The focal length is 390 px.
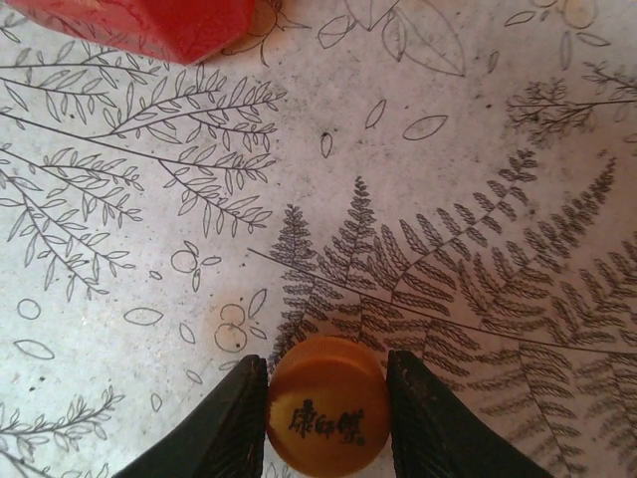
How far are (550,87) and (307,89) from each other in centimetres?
6.4

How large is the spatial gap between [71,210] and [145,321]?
3.6 centimetres

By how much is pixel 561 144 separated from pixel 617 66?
25 mm

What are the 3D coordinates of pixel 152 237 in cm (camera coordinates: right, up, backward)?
(-4.5, 0.1, -10.4)

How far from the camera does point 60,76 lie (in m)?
0.10

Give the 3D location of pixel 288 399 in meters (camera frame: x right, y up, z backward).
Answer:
(-0.007, -0.036, -0.089)

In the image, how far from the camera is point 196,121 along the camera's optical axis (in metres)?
0.10

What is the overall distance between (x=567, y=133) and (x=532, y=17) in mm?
32

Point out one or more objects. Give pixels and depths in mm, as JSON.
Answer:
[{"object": "orange-red cap", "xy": [328, 403], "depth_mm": 88}]

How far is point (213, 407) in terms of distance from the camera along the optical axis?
2.60 inches

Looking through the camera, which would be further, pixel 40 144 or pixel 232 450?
pixel 40 144

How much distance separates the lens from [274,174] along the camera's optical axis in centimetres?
10.3

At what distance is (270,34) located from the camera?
10.1cm

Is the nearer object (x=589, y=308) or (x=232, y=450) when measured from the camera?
(x=232, y=450)

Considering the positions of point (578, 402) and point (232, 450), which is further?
point (578, 402)

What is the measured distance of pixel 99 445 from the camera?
10.7cm

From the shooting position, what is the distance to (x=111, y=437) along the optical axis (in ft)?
0.35

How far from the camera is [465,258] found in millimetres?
103
